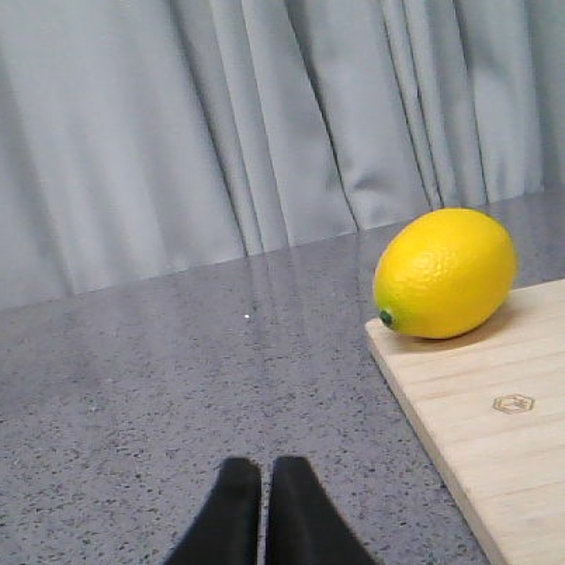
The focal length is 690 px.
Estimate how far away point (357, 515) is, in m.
0.28
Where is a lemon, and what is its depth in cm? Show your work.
Position in the image: (444, 273)
Edge pixels: (375, 273), (515, 273)
Span in pixels = 515 - 375 = 140 px
Real span: about 7.4 cm
Distance = focal length * real span / span in pixels = 690 * 7.4 / 140 = 36.5 cm
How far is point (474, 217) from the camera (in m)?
0.37
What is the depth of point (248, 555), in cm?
8.4
